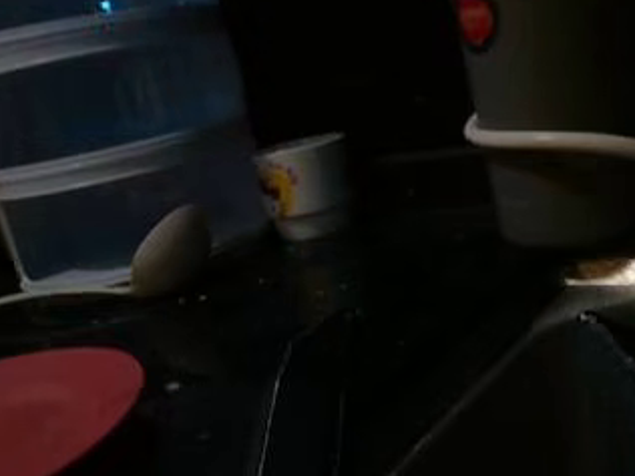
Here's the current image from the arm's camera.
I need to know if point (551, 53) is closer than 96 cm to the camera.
Yes.

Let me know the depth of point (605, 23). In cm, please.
Approximately 48.4 cm.

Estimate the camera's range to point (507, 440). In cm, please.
Roughly 44.5 cm.

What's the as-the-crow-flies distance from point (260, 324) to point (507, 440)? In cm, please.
Roughly 17.0 cm.

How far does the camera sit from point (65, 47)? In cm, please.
Estimated at 65.9 cm.

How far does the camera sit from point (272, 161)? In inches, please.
It's about 28.4 in away.

